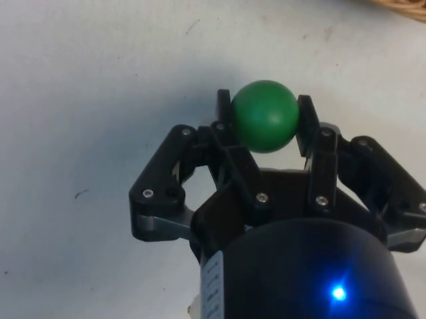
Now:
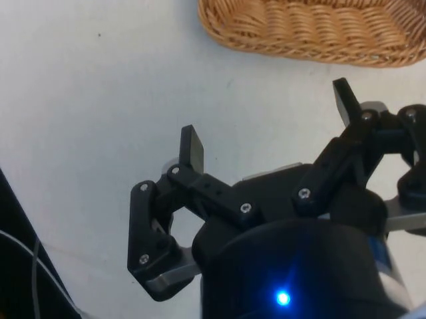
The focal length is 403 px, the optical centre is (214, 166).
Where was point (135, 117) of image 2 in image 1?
[30, 57]
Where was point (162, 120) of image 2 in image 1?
[75, 69]
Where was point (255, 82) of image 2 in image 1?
[229, 35]
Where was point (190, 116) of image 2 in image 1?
[121, 71]
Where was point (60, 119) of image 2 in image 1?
out of view
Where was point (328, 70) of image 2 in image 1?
[327, 38]
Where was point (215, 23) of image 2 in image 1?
out of view
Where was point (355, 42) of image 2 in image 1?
out of view
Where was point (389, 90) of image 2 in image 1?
[388, 82]
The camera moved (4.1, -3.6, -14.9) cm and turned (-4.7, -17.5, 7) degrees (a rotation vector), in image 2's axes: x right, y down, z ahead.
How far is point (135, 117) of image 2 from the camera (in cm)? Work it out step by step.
In image 1: (30, 57)
Lens distortion: small
With the camera's turn undone = (30, 57) rotated by (4.7, 17.5, -7) degrees = (149, 47)
Shift in y = 47 - 117 = -70 px
Pixels from centre = 47 - 166 = -119 px
Depth = (focal length · move down - pixels from centre · move ahead) / shift = (403 · (-3.6) - (-119) · (-14.9)) / (-70) = (-1450.8 - 1773.1) / (-70) = -3223.9 / (-70) = 46.1 cm
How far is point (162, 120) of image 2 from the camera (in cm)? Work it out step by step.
In image 1: (75, 69)
Lens distortion: small
With the camera's turn undone = (75, 69) rotated by (4.7, 17.5, -7) degrees = (189, 50)
Shift in y = 50 - 120 = -70 px
Pixels from centre = 50 - 166 = -116 px
Depth = (focal length · move down - pixels from centre · move ahead) / shift = (403 · (-3.6) - (-116) · (-14.9)) / (-70) = (-1450.8 - 1728.4) / (-70) = -3179.2 / (-70) = 45.4 cm
